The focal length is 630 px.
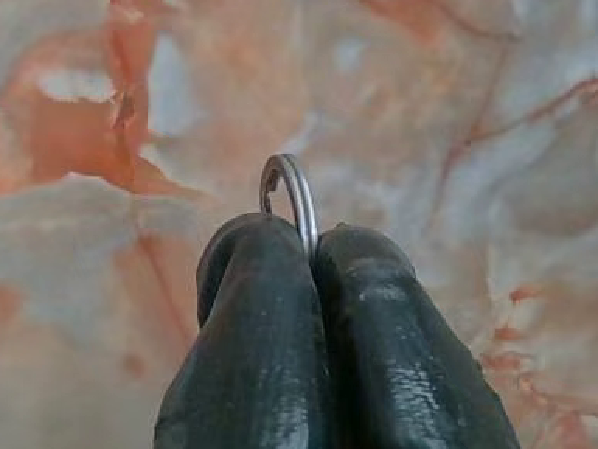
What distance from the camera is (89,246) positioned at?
0.785ft

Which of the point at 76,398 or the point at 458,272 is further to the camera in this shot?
the point at 458,272

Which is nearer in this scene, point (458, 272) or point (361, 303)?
point (361, 303)

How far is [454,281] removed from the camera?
30.6 cm

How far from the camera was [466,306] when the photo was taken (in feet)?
1.036

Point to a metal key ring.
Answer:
(294, 188)

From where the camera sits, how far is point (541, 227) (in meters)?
0.310

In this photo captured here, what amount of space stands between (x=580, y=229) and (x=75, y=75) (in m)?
0.246

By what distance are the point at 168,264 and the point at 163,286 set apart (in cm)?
1.0

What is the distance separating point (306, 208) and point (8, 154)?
152mm

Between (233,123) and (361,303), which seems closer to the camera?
(361,303)

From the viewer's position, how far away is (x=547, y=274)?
1.067 feet

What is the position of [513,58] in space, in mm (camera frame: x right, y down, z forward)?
(88, -68, 265)

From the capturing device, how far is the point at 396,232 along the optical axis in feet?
0.927

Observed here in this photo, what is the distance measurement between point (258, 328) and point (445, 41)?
8.44 inches

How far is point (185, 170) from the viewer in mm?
239

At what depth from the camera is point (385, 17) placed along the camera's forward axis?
23.9cm

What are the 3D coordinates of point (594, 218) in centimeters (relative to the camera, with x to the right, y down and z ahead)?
(14.6, -0.3, 31.9)
